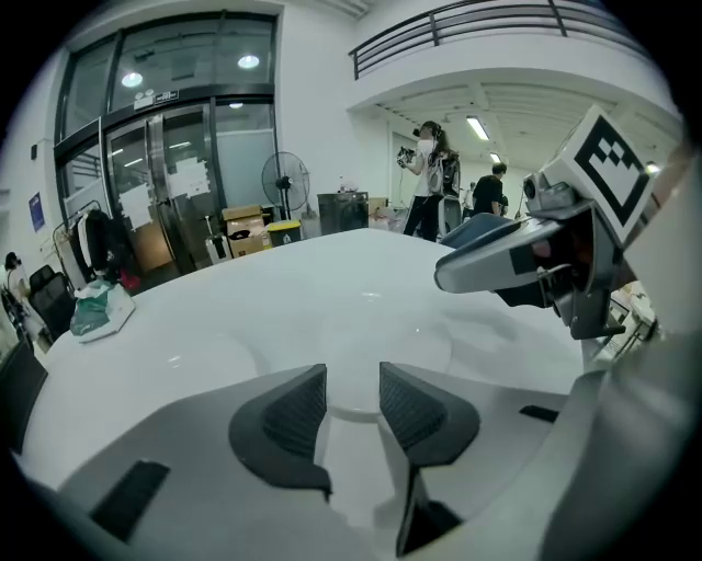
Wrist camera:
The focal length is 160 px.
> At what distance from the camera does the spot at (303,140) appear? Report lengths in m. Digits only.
1.96
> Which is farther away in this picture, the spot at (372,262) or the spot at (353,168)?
spot at (353,168)
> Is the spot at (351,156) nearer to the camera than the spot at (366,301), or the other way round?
spot at (366,301)
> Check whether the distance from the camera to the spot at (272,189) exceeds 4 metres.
No.
